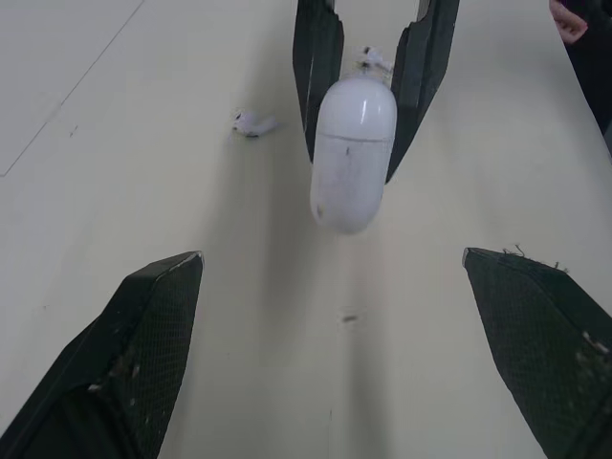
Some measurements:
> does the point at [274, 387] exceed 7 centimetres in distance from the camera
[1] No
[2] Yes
[2] Yes
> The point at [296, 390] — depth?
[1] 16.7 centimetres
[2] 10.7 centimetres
[1] 16.7 centimetres
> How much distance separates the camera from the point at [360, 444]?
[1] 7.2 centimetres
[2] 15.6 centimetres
[2] 15.6 centimetres
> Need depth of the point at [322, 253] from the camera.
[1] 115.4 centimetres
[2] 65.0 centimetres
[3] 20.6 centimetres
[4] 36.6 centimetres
[3] 20.6 centimetres
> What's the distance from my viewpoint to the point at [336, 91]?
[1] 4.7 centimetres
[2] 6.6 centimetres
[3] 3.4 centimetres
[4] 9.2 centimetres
[4] 9.2 centimetres
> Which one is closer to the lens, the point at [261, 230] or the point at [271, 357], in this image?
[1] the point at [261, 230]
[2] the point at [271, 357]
[2] the point at [271, 357]
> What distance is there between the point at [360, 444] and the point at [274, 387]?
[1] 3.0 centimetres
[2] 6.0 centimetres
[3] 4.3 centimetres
[3] 4.3 centimetres
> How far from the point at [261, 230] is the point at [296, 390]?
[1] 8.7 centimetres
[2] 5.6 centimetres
[1] 8.7 centimetres
